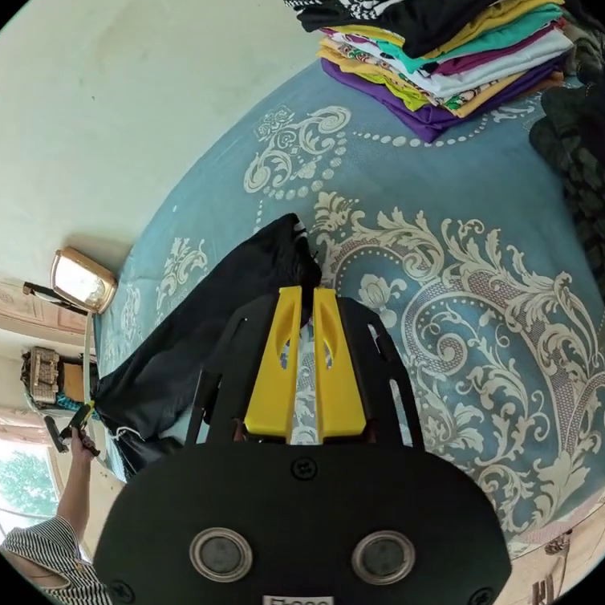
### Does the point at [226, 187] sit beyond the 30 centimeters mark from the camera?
Yes

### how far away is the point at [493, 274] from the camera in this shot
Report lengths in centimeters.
15.7

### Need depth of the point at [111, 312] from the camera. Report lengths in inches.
33.4

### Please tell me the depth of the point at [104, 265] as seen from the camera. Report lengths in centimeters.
83.0

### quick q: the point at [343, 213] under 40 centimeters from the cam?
Yes

